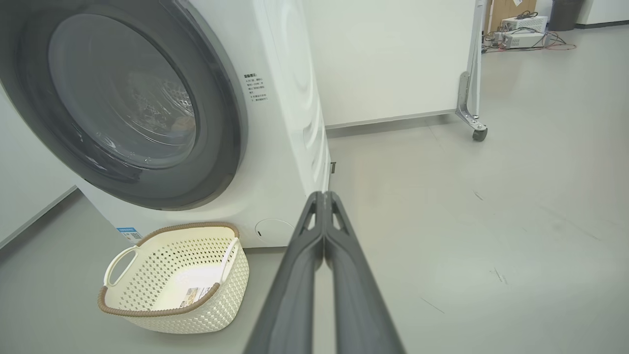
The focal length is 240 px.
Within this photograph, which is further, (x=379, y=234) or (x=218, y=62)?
(x=379, y=234)

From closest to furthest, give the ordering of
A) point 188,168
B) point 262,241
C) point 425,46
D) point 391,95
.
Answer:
point 188,168
point 262,241
point 425,46
point 391,95

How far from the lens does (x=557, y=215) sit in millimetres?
623

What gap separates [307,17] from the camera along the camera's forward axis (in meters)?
0.885

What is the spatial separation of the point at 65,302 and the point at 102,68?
70.3 centimetres

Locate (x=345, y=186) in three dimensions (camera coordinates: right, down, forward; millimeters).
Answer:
(115, -27, 898)

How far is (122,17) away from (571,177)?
1170mm

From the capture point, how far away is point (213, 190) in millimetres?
505

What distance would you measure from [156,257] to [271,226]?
1.077 ft

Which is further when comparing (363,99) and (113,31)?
(363,99)

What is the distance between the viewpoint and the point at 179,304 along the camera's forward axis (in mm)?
606

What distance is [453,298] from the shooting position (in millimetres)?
509

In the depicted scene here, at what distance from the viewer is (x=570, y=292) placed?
18.42 inches

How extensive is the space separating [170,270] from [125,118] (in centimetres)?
41.2

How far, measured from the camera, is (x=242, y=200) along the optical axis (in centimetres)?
57.4

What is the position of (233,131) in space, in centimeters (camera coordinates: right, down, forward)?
(-14.1, -10.8, 42.1)

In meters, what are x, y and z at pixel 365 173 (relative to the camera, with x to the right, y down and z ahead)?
(0.197, -0.075, 0.932)

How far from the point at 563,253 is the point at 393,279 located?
399mm

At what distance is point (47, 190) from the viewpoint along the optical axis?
1.029 meters

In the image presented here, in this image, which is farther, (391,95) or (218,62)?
(391,95)

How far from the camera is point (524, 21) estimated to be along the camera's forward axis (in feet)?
6.660

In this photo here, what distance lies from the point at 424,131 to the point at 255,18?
965 millimetres

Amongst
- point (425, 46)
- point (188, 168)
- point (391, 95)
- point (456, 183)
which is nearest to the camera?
point (188, 168)
